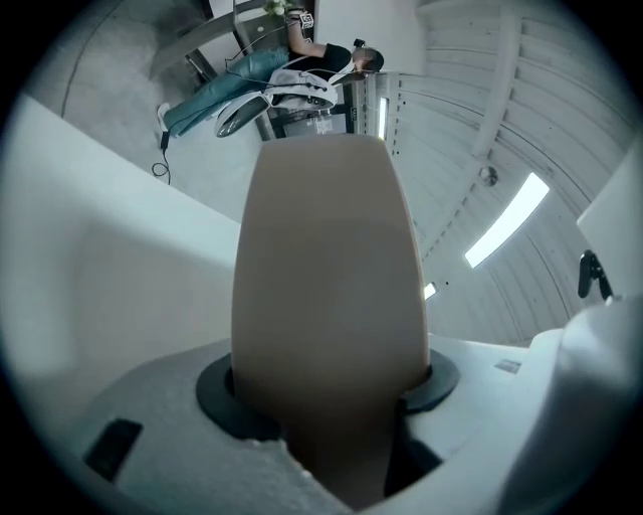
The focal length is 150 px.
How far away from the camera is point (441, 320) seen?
2.470m

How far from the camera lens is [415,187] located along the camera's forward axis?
101.39 inches

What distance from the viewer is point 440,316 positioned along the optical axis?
2.507m

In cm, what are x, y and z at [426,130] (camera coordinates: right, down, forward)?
(163.2, -200.5, 174.7)

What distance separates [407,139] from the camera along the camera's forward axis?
2266mm

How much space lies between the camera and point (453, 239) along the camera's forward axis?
1943 millimetres

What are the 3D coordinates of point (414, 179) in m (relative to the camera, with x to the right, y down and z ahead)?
(1.736, -1.463, 2.516)

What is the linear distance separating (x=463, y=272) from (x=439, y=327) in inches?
57.86

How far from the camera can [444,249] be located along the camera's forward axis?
2.190 meters

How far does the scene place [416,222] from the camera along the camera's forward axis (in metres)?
2.849

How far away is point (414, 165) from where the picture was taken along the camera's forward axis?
7.779 feet

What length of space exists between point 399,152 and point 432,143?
3.278 feet

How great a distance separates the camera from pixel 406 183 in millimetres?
2802

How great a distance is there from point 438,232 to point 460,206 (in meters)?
0.598

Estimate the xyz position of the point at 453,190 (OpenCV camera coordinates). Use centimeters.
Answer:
(186.4, -93.3, 170.8)
